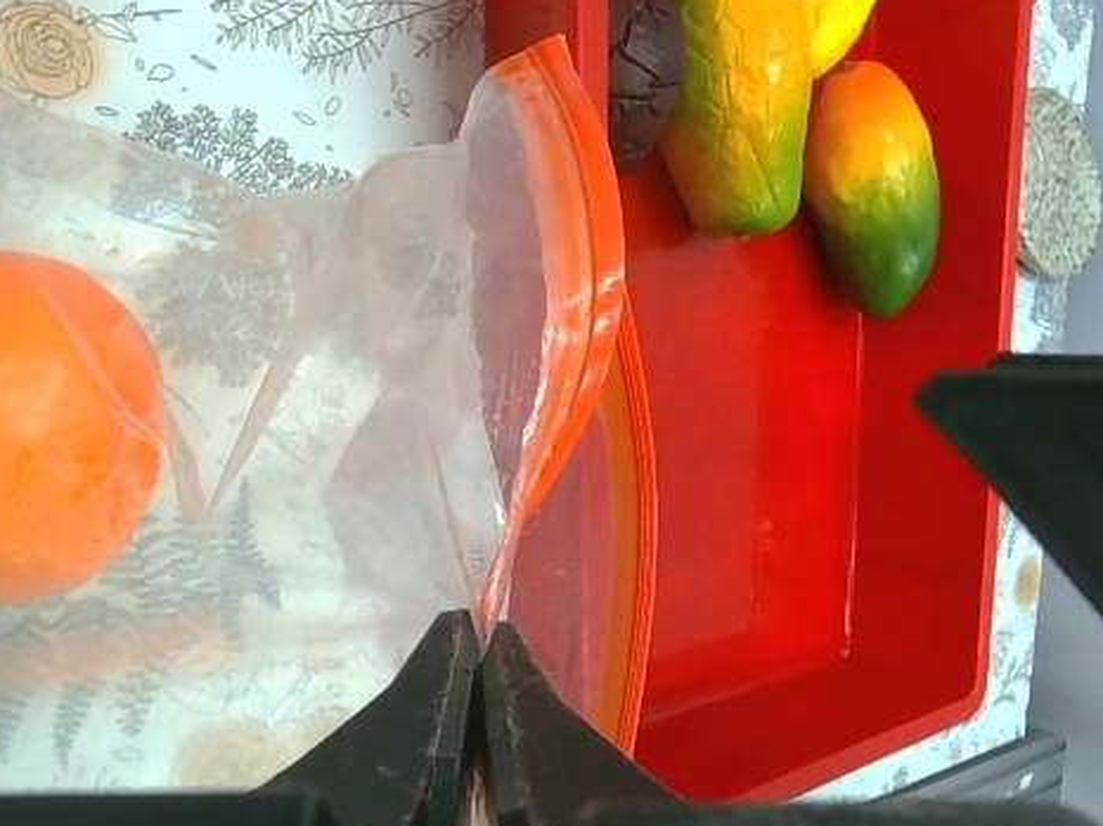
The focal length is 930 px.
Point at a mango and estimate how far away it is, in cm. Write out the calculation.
Position in the image: (869, 155)
Edge pixels: (873, 62), (873, 315)
Size in pixels = 315 - 62 = 253 px
Real size ≈ 11.9 cm
Distance from the camera = focal length × real size / size in pixels = 930 × 11.9 / 253 = 43.7 cm
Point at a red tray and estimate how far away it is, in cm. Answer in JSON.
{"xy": [827, 531], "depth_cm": 51.7}
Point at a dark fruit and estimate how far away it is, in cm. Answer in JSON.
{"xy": [642, 13], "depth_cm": 31.5}
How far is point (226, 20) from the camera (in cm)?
29.8
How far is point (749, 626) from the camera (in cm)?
48.5
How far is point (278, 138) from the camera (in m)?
0.312
